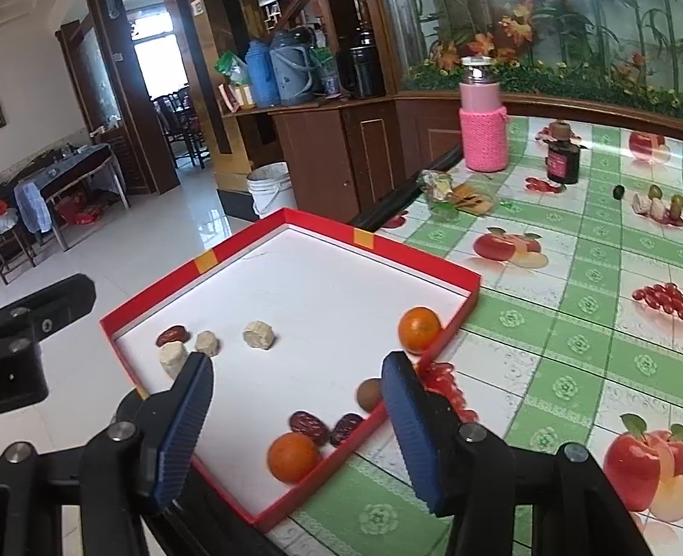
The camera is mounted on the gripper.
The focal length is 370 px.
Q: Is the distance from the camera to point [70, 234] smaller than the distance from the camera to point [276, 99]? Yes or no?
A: no
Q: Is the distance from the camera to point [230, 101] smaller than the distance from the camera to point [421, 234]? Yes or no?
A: no
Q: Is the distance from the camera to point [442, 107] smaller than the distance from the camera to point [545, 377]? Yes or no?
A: no
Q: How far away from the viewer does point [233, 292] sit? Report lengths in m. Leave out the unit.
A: 0.37
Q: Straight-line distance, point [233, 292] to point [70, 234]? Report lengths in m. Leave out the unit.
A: 3.78
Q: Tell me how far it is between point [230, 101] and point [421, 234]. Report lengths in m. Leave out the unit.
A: 1.81
